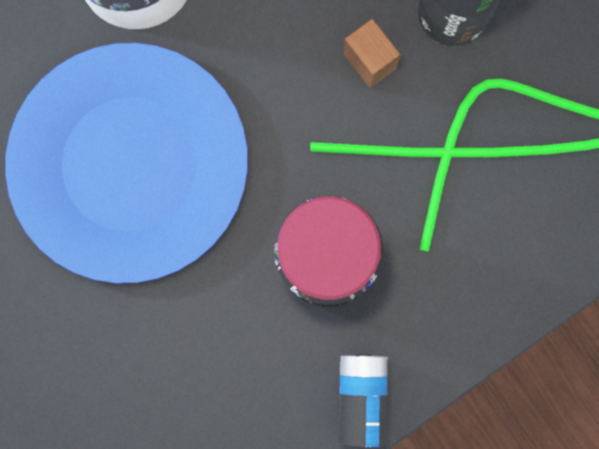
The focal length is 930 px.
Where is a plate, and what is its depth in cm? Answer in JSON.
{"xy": [126, 163], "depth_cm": 69.1}
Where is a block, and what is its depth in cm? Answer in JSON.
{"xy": [371, 53], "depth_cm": 66.0}
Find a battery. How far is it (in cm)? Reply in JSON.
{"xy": [363, 400], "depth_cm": 63.9}
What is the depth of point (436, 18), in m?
0.652
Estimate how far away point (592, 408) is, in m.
1.397
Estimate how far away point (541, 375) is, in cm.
140.4
